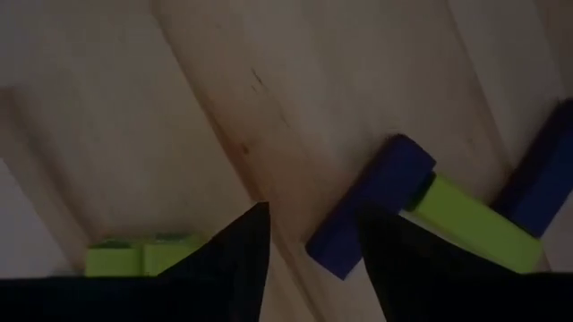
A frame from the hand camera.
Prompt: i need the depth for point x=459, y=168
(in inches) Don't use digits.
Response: Six inches

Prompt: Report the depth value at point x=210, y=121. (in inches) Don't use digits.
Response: Six inches

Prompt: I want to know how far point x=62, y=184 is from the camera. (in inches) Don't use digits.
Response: Five inches

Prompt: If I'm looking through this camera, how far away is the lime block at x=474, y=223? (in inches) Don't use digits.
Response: Six inches

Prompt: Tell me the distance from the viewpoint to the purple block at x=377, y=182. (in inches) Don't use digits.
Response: Five inches

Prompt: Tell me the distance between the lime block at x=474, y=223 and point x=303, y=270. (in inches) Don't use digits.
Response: Four inches

